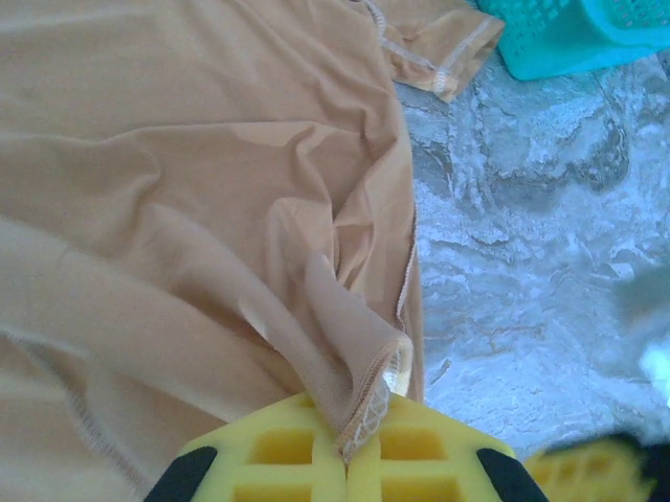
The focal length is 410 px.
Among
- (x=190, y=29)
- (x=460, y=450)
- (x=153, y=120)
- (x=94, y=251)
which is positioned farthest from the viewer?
(x=190, y=29)

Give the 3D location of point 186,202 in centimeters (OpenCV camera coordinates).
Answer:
(-9.8, -3.2, 26.2)

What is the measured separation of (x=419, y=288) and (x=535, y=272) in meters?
0.120

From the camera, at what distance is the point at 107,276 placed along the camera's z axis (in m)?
0.219

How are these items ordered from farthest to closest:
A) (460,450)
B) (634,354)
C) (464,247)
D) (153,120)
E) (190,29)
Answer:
(634,354), (464,247), (190,29), (153,120), (460,450)

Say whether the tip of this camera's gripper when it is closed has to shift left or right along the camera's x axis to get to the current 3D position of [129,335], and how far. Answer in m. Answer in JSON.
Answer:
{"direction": "left", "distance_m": 0.108}

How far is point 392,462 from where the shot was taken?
0.061 meters

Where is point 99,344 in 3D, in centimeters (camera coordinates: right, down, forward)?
(-12.1, 4.7, 20.5)

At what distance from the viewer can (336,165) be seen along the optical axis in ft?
1.008

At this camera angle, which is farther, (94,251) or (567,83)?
(567,83)

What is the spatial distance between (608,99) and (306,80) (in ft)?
1.175

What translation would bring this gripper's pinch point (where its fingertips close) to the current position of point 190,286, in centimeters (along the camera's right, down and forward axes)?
(-8.5, -1.6, 13.6)

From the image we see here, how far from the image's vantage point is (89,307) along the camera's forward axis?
0.683 feet

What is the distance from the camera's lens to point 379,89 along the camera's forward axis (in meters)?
0.339

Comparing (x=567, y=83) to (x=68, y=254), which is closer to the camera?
(x=68, y=254)

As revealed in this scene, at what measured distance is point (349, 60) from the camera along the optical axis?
33.6 cm

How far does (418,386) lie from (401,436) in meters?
0.230

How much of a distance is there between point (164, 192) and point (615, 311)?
1.311 ft

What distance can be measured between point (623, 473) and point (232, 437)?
1.293ft

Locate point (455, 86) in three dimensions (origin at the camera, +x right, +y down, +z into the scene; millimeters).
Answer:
(99, -142, 350)

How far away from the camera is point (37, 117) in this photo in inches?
9.55

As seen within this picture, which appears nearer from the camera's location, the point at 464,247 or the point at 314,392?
the point at 314,392

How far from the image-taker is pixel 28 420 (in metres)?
0.203

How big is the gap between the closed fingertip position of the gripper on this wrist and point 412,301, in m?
0.219

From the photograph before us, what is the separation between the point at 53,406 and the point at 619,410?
0.421m

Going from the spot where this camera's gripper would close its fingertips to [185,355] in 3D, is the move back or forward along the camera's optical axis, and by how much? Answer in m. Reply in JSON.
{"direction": "forward", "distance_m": 0.111}

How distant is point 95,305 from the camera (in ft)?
0.686
